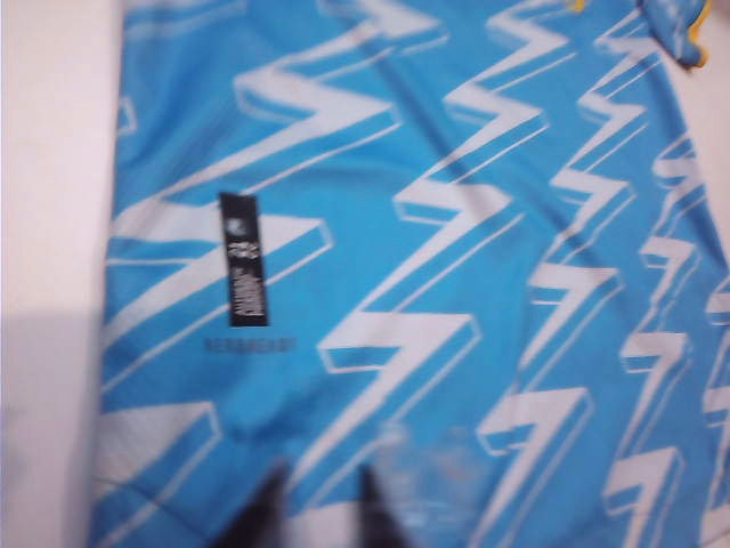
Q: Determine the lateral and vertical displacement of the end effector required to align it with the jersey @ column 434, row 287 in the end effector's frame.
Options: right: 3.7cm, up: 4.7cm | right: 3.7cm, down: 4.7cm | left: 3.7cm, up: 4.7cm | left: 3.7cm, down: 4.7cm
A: right: 3.7cm, down: 4.7cm
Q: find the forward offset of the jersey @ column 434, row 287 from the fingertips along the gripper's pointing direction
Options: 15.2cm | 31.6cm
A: 15.2cm
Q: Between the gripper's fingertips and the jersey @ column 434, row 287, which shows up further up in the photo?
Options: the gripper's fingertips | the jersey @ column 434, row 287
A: the jersey @ column 434, row 287
